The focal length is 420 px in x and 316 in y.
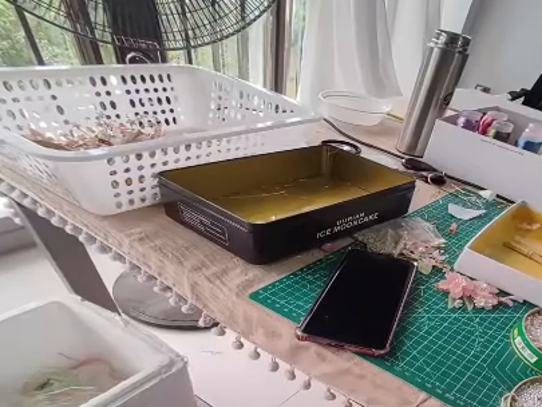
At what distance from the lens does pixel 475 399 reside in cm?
26.0

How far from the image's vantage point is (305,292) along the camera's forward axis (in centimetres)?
38.5

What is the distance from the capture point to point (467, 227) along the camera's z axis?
0.526 meters

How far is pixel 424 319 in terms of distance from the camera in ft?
1.159

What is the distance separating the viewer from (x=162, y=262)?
0.446 meters

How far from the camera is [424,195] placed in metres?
0.623

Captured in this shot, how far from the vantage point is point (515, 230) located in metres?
0.515
